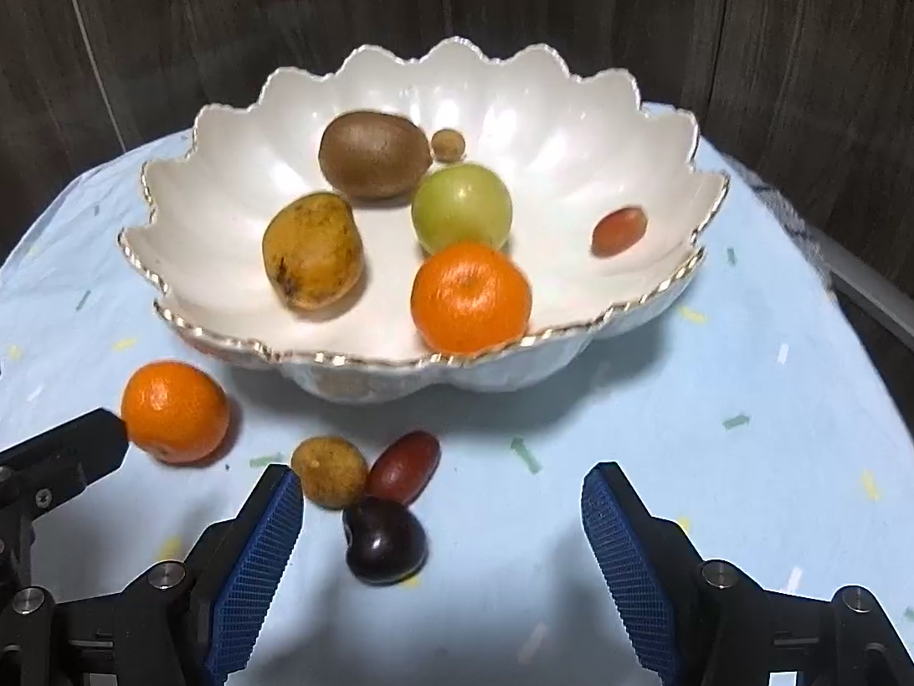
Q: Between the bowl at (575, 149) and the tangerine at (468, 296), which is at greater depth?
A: the bowl
